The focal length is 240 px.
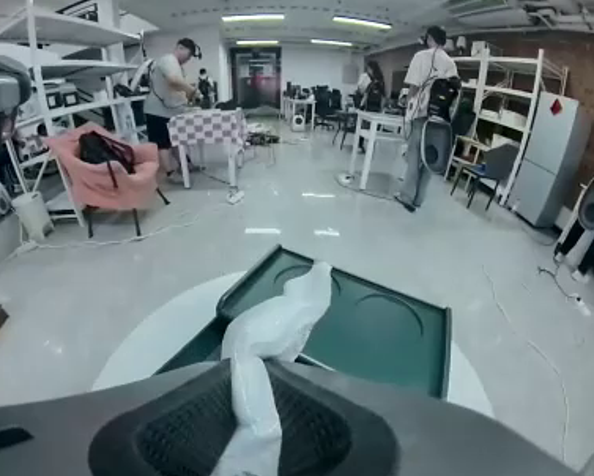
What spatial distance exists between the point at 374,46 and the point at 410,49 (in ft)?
5.998

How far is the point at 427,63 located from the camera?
2.571 metres

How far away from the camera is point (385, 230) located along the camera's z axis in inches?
118.12

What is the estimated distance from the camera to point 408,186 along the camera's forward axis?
3527 mm

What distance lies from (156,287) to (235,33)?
9.966 m

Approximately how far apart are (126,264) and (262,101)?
8.766 metres

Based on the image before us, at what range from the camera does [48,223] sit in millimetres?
2243

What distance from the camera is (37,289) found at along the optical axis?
1.496 m

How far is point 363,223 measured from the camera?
122.56 inches

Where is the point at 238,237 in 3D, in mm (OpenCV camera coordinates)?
(-643, -10, 2586)

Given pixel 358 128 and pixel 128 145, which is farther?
pixel 358 128

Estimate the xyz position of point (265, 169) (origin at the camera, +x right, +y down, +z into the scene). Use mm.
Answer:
(-597, -1368, 4617)

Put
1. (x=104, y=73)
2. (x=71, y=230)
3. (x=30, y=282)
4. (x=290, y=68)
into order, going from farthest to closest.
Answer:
1. (x=290, y=68)
2. (x=104, y=73)
3. (x=71, y=230)
4. (x=30, y=282)

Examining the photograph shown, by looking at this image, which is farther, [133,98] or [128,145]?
[133,98]

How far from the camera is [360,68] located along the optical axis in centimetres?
834.6

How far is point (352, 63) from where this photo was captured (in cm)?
825.7

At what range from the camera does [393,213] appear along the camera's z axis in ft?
11.239

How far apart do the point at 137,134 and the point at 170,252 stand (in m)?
3.899

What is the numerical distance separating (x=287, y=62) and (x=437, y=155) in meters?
7.818

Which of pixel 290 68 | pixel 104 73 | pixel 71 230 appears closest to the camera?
pixel 71 230

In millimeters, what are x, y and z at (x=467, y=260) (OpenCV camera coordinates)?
(2044, 253, 2650)

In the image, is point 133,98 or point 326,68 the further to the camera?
point 326,68

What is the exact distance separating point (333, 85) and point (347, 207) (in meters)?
7.533
